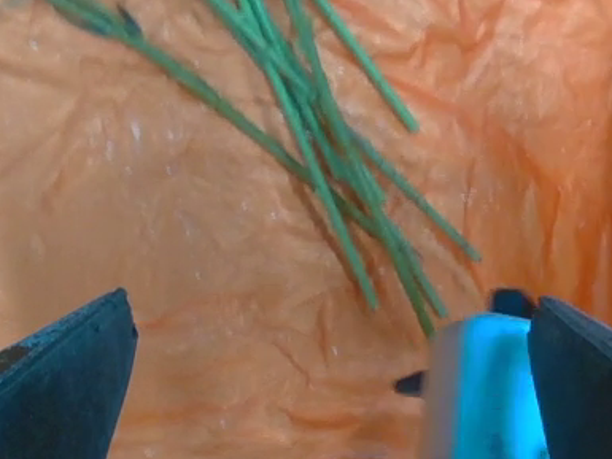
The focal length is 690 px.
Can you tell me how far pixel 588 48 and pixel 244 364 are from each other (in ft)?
0.851

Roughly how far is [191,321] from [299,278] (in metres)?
0.053

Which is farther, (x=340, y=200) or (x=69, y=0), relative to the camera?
(x=340, y=200)

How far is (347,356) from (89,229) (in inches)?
5.21

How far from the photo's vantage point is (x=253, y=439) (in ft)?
1.031

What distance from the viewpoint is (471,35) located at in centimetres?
35.3

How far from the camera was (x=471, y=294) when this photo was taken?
0.357 m

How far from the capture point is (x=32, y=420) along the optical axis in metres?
0.100

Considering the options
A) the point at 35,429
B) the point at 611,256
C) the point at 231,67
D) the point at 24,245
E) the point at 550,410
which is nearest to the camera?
the point at 35,429

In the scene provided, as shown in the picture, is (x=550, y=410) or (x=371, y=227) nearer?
(x=550, y=410)

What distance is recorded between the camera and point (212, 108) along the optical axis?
30.7cm

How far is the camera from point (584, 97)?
1.255ft

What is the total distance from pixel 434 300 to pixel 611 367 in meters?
0.246

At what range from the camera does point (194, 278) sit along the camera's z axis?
30.5cm

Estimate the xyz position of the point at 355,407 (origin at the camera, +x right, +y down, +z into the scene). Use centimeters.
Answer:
(2.4, 8.6, 33.1)

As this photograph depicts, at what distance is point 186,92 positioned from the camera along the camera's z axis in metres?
0.303

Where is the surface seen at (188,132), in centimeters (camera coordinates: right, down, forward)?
(-5.1, -4.3, 30.4)

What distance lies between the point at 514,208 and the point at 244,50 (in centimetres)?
16.7

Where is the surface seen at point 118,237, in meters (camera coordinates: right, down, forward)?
(-0.079, 0.003, 0.293)

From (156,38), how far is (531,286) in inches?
9.10

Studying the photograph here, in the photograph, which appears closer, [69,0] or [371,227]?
[69,0]

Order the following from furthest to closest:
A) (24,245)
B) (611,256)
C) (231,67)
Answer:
(611,256) → (231,67) → (24,245)

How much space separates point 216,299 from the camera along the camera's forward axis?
1.012 ft
